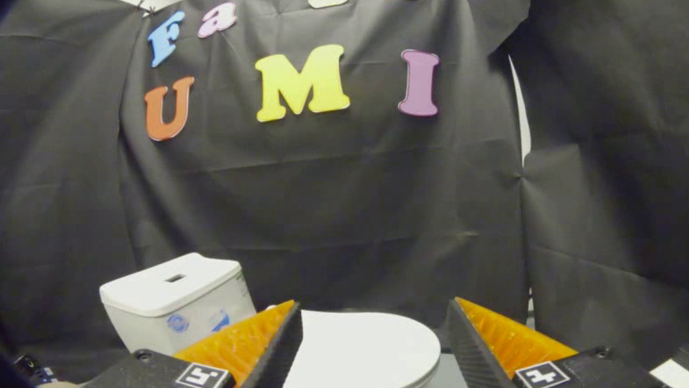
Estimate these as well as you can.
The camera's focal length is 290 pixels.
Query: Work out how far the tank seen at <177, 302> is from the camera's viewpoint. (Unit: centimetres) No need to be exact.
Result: Around 46 cm.
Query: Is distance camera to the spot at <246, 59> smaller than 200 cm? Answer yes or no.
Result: yes
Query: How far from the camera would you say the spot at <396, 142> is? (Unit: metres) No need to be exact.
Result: I'd estimate 1.13 m.
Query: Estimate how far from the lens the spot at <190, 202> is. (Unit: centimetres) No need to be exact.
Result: 132 cm.
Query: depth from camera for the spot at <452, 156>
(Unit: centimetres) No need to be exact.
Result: Close to 109 cm.
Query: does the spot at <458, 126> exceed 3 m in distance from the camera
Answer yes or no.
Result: no
